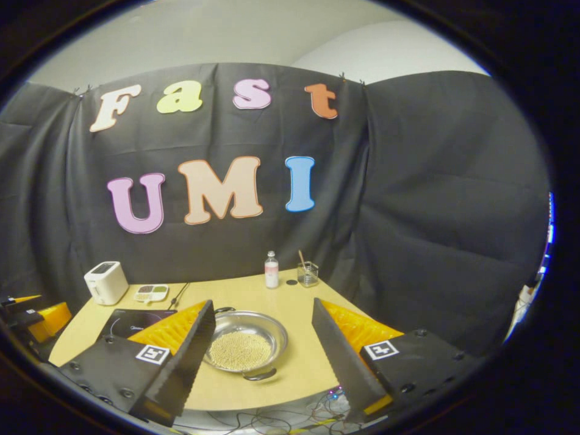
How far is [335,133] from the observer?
1002 mm

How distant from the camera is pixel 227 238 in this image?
87.6cm

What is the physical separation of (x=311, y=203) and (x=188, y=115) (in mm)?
787

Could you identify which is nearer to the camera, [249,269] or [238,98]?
[238,98]

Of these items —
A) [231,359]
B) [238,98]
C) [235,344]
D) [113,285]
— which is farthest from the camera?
[238,98]

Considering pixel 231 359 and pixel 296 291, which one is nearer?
pixel 231 359

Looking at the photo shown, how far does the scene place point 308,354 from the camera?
0.416 meters

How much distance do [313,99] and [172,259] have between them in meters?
1.199

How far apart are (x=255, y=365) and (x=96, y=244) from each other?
914mm

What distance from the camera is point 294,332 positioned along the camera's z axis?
1.729 feet

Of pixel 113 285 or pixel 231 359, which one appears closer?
pixel 231 359

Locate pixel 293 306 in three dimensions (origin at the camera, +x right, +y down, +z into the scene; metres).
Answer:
(0.024, 0.386, 0.682)

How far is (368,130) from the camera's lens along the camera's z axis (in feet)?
3.223

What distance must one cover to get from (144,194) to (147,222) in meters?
0.143

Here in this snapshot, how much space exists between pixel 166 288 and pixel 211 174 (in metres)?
0.641

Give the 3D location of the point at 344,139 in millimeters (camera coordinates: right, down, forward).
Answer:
(321, -492, 993)

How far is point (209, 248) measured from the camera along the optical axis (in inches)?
33.40

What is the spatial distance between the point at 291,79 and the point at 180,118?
25.25 inches

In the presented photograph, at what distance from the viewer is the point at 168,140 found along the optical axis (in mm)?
677

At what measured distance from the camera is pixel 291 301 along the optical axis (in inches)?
28.33

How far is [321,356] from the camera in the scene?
40.6cm

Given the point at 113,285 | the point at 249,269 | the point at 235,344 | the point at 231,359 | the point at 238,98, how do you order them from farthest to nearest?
the point at 249,269 > the point at 238,98 > the point at 113,285 > the point at 235,344 > the point at 231,359

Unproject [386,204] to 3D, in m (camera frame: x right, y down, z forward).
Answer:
(0.497, -0.076, 0.917)
